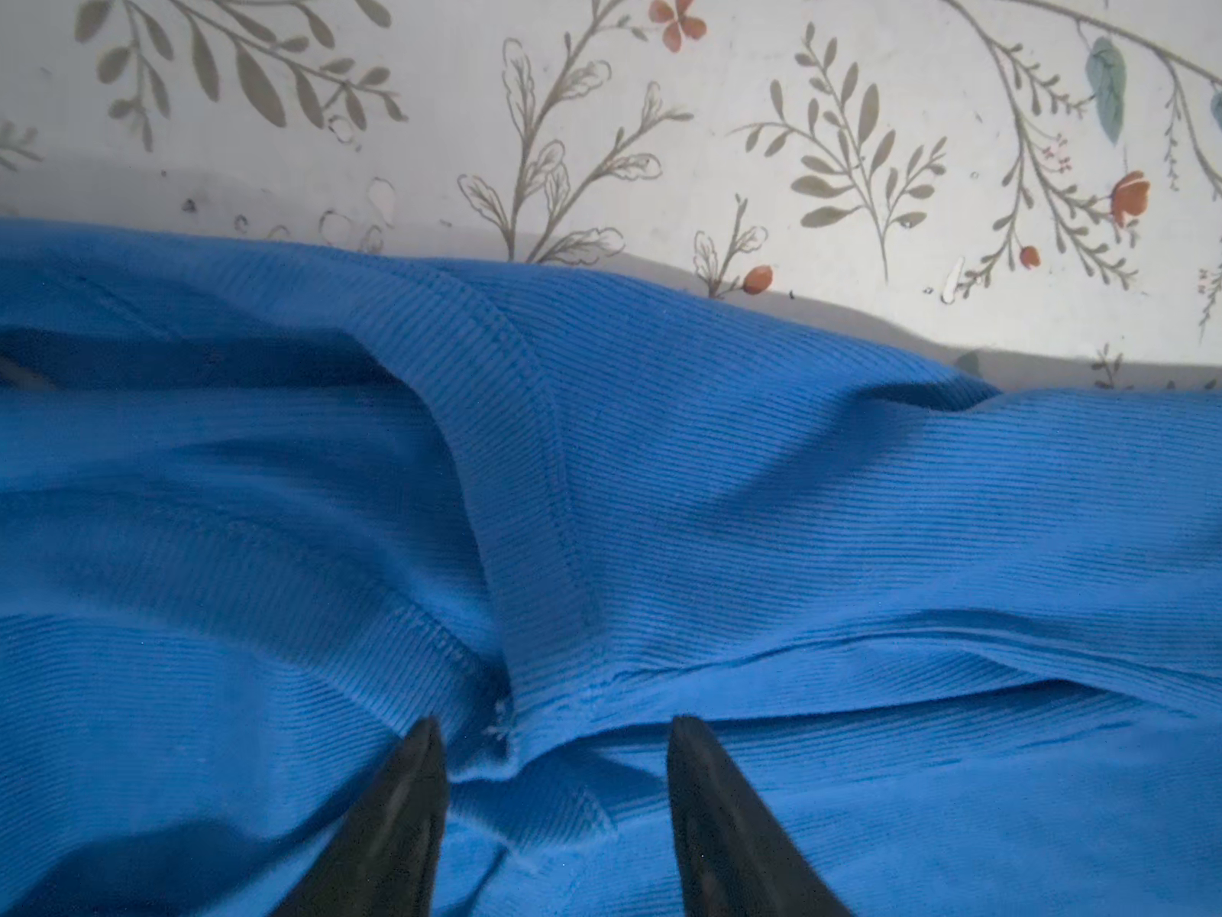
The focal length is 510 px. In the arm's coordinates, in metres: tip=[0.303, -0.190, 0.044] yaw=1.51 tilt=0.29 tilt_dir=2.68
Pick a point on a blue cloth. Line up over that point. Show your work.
Blue cloth: pixel (104, 666)
Where the gripper would land: (540, 635)
Gap right in the image ~ -0.101 m
Gap up in the image ~ 0.001 m
Image right, in the arm's axes = (cos(yaw), sin(yaw)) = (cos(1.51), sin(1.51)) = (0.061, 0.998)
Image up, in the arm's axes = (-sin(yaw), cos(yaw)) = (-0.998, 0.061)
Move = gap right * image right + gap up * image up = -0.101 * (0.061, 0.998) + 0.001 * (-0.998, 0.061) = (-0.007, -0.101) m
Goal = tip + move = (0.303, -0.190) + (-0.007, -0.101) = (0.296, -0.291) m
Length of the move = sqrt((-0.007)**2 + (-0.101)**2) = 0.101 m
Lined up already (within 0.02 m)? 0.101 >= 0.02, so no
